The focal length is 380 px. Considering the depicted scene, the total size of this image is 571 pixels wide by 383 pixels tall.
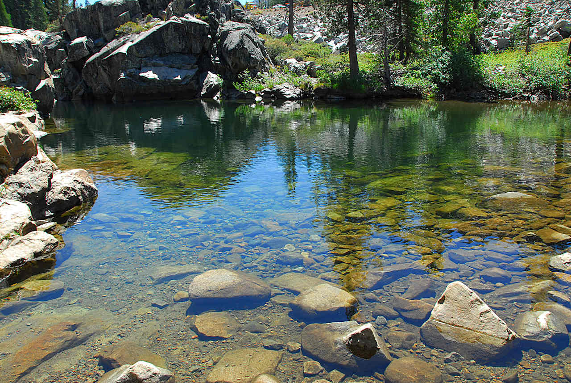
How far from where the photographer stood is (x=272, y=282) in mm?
5355

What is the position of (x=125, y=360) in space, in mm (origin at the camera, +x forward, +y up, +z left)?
(3895, -1742, 1648)

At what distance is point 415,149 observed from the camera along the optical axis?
13.8 metres

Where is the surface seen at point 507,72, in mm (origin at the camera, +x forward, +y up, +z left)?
(30125, 9457, -17687)

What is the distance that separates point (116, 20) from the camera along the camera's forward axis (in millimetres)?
45094

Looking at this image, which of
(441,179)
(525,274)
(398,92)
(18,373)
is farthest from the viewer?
(398,92)

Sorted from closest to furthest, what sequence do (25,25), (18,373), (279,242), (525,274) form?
1. (18,373)
2. (525,274)
3. (279,242)
4. (25,25)

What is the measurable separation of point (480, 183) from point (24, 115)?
19585 millimetres

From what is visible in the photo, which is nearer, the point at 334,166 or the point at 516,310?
the point at 516,310

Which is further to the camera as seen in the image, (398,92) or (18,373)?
(398,92)

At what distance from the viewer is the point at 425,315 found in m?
4.40

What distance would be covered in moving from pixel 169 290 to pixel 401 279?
321 centimetres

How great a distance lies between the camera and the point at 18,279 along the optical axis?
561 centimetres

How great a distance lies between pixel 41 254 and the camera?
20.3 feet

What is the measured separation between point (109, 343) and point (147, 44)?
42.3 meters

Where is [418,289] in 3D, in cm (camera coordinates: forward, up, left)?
(495, -128, -174)

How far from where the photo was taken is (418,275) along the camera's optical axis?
5305mm

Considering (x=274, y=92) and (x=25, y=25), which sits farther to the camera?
(x=25, y=25)

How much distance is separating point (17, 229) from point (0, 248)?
1.68 feet

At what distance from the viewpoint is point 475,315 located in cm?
397

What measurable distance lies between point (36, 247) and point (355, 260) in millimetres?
5168

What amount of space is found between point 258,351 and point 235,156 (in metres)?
10.6

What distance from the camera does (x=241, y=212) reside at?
811 centimetres
